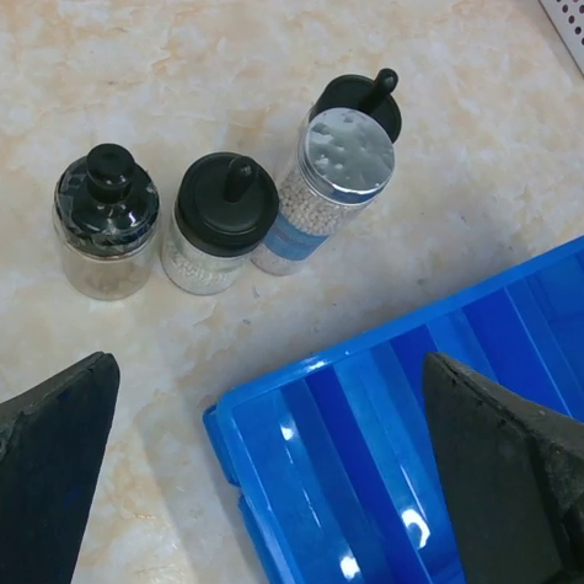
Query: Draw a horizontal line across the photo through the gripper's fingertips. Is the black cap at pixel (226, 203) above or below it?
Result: Above
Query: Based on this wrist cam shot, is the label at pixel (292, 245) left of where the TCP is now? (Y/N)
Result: N
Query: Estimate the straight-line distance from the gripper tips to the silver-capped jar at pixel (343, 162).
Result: 0.187 m
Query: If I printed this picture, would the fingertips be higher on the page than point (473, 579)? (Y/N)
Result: Y
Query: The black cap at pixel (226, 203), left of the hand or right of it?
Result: Left
